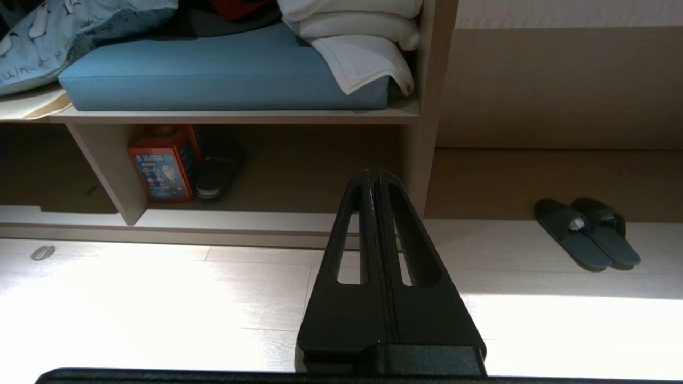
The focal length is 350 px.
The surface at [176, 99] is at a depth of 0.761 meters.
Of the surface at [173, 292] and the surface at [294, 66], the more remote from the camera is the surface at [173, 292].
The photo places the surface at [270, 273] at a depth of 0.963 meters.
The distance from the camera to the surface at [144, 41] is 0.838 meters.
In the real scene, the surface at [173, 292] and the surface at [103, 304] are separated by 0.179 meters, point to point.
